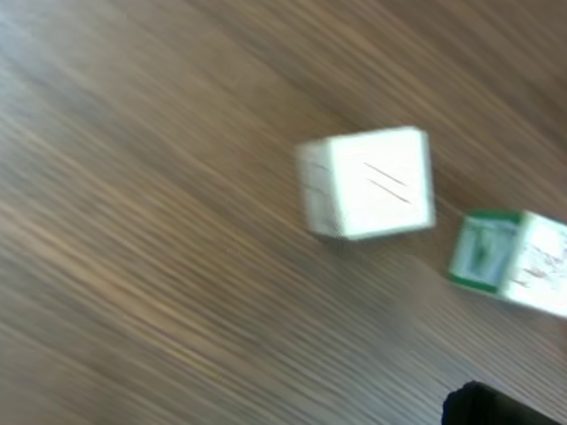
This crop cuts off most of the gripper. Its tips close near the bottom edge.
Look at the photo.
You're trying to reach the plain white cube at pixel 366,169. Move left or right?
right
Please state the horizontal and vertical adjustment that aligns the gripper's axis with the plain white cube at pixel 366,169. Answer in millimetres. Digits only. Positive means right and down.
[44, -27]
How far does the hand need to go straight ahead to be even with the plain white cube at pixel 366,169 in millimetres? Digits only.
70
